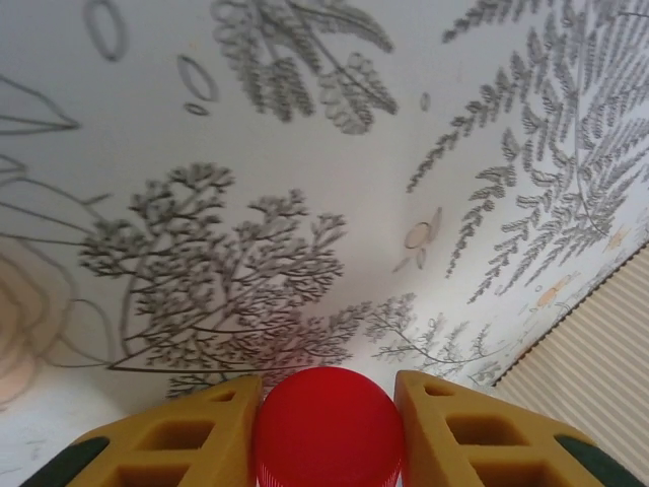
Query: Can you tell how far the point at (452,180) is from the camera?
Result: 8.7 centimetres.
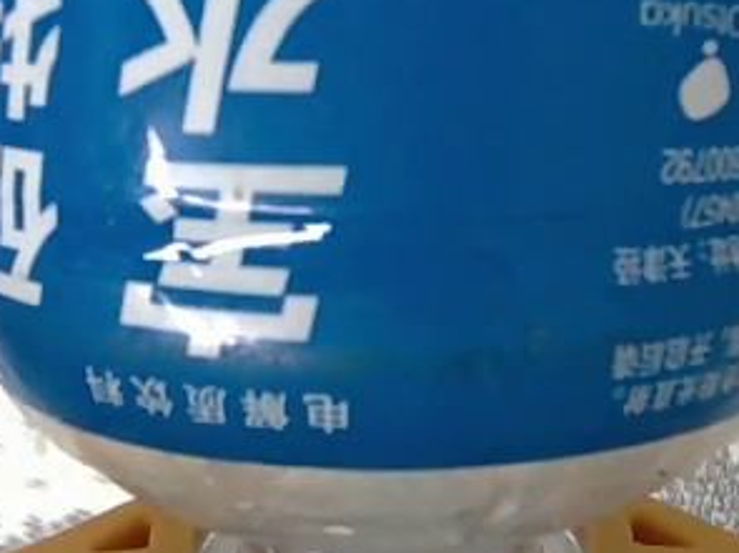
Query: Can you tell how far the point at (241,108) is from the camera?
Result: 4.6 centimetres.
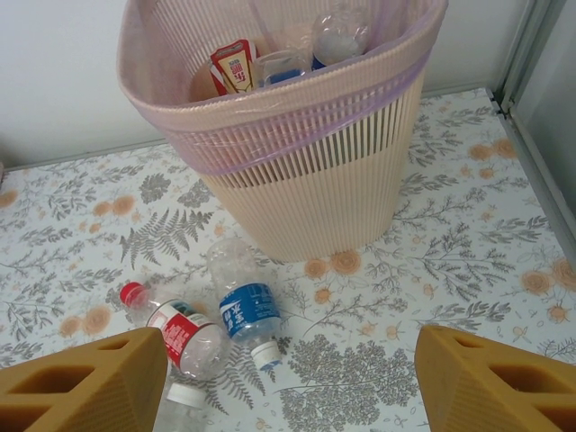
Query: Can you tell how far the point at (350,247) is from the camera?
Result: 47.2 centimetres.
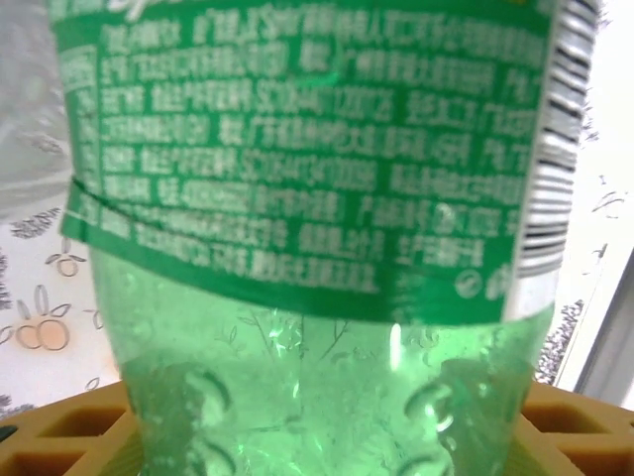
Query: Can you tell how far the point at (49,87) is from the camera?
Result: 9.8 centimetres.
